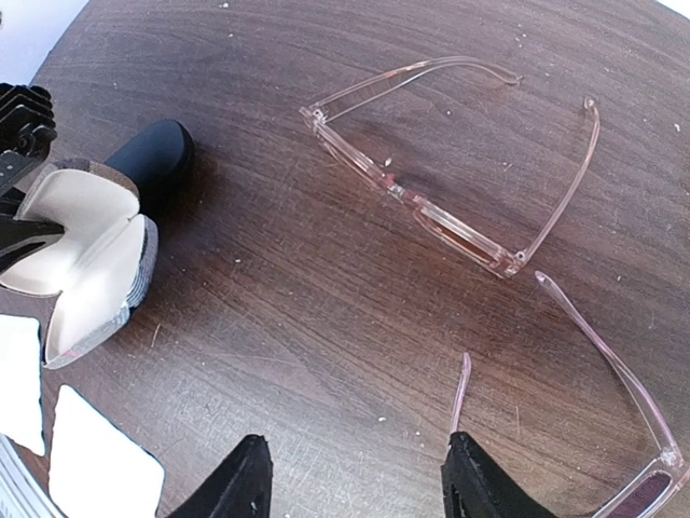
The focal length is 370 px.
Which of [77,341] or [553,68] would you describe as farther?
[553,68]

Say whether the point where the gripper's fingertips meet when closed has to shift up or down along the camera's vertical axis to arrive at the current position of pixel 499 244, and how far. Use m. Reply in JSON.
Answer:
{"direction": "up", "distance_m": 0.061}

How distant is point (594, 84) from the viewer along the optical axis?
20.5cm

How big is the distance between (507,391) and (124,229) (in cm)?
23.8

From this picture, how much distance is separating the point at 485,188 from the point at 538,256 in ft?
0.167

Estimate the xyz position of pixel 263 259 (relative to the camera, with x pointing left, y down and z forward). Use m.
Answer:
(0.054, 0.002, 0.224)

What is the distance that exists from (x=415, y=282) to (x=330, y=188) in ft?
0.256

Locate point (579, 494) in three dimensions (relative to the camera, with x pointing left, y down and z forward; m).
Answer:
(-0.136, 0.141, 0.156)

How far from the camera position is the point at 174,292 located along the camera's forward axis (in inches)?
9.16

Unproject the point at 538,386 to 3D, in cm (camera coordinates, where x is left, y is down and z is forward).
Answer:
(-10.5, 7.2, 17.7)

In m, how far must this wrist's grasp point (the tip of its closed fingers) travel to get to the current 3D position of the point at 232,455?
0.034

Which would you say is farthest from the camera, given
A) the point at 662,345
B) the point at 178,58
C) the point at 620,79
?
the point at 178,58

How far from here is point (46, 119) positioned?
0.101m

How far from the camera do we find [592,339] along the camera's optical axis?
6.90 inches

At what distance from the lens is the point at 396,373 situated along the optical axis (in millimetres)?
195

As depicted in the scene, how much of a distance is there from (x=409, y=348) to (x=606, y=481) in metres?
0.155

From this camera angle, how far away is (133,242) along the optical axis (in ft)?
0.614

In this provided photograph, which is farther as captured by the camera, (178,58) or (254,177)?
(178,58)

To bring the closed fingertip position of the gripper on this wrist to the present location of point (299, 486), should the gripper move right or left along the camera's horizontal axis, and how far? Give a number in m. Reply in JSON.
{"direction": "left", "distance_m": 0.033}

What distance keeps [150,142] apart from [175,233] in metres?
0.069

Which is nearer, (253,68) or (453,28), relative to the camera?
(453,28)

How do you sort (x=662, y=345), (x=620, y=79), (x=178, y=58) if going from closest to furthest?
1. (x=662, y=345)
2. (x=620, y=79)
3. (x=178, y=58)

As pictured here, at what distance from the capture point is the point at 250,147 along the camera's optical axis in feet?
0.801

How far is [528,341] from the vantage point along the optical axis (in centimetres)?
18.4

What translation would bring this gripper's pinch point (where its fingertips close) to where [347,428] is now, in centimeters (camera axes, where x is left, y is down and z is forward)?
(0.3, 4.3, 10.1)

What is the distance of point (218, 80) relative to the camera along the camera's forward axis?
266 millimetres

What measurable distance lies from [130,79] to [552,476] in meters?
0.478
